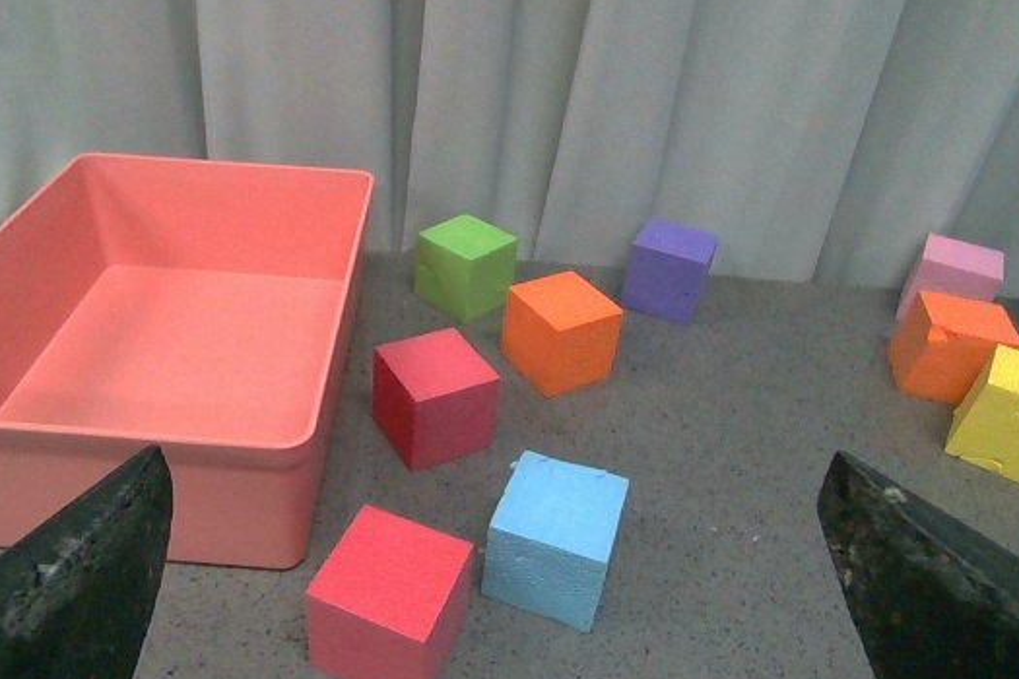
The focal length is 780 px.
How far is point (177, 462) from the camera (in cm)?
36.4
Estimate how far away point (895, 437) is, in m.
0.548
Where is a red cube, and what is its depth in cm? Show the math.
Pixel: (433, 387)
Edge pixels: (421, 337), (452, 459)
Size in pixels = √((452 - 421)² + (459 - 337)²) = 126 px
Physical size ≈ 8.1 cm
Distance from the camera = focal length × physical size / size in pixels = 780 × 8.1 / 126 = 50.1 cm
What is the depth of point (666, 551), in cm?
44.9
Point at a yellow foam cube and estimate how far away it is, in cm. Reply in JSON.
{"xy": [994, 431], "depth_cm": 51.3}
